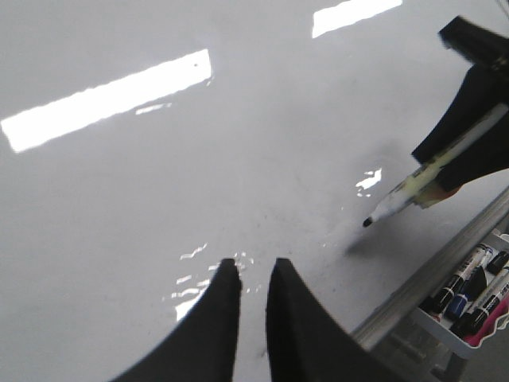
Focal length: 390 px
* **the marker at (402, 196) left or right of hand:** right
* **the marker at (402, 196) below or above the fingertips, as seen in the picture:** above
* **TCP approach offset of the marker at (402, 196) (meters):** 0.149
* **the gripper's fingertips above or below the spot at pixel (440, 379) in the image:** above
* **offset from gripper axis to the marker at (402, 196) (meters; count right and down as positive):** 0.103, 0.037
